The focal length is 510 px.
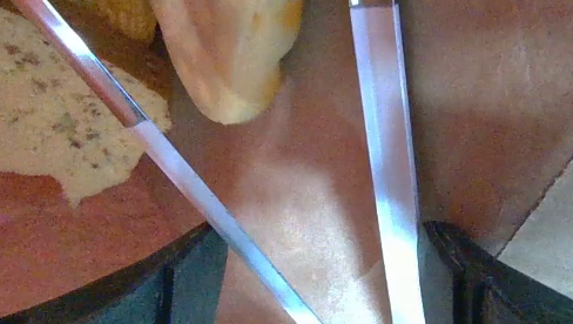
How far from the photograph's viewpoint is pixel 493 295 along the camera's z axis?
0.084 metres

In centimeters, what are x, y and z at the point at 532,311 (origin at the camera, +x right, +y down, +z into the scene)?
(3.9, 2.4, 7.5)

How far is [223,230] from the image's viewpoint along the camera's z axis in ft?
0.474

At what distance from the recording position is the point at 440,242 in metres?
0.120

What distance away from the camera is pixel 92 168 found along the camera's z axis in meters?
0.229

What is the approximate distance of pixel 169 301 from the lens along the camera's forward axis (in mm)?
103

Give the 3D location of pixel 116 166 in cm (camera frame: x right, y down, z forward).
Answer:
(-7.2, 0.2, 22.8)

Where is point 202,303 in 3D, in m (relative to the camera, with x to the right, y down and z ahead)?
(-0.020, 0.035, 0.129)

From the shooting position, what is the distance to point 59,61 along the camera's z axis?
0.196m

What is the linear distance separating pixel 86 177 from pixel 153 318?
0.152 metres

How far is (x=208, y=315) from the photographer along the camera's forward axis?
0.442 feet

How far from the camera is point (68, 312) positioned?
0.084m

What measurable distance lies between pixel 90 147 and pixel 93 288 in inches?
5.31

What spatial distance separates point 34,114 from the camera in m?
0.210
